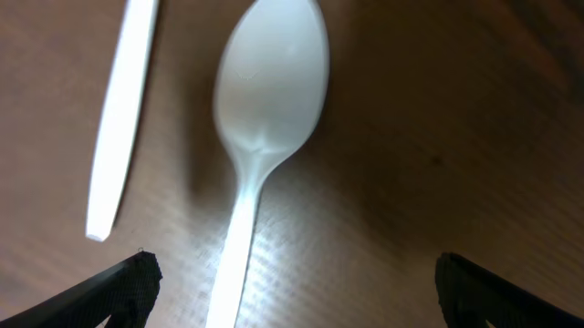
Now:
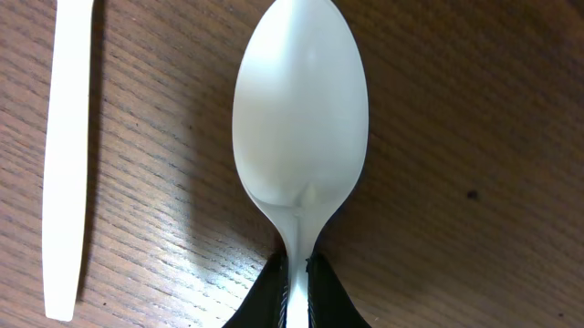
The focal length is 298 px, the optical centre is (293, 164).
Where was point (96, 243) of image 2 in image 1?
[135, 178]
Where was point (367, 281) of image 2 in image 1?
[349, 229]
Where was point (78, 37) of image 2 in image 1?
[143, 13]
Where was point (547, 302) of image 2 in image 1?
[497, 260]
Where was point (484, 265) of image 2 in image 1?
[446, 224]
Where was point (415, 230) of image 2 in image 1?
[391, 188]
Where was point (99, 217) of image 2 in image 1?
[139, 156]
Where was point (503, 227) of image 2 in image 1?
[462, 192]
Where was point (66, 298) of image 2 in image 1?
[104, 223]
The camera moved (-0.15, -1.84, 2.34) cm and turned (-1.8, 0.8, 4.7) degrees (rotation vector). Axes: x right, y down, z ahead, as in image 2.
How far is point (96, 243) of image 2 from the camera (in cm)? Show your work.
Same point in image 1: (135, 178)
Lens distortion: small
Without the rotation = (135, 178) rotated by (1.8, -0.8, -4.7) degrees = (131, 182)
Disparity in y = 182 − 243 = -61 px
Pixels from centre = 182 − 164 = 18 px
Depth = (focal length × move down − pixels from centre × move ahead) ÷ disparity = (298 × (-1.84) − 18 × 2.34) ÷ (-61) = (-548.32 − 42.12) ÷ (-61) = -590.44 ÷ (-61) = 9.7 cm
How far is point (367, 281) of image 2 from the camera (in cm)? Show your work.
Same point in image 1: (349, 229)
Lens distortion: small
Without the rotation = (349, 229) rotated by (1.8, -0.8, -4.7) degrees = (349, 215)
Disparity in y = 215 − 281 = -66 px
Pixels from centre = 215 − 164 = 51 px
Depth = (focal length × move down − pixels from centre × move ahead) ÷ disparity = (298 × (-1.84) − 51 × 2.34) ÷ (-66) = (-548.32 − 119.34) ÷ (-66) = -667.66 ÷ (-66) = 10.1 cm
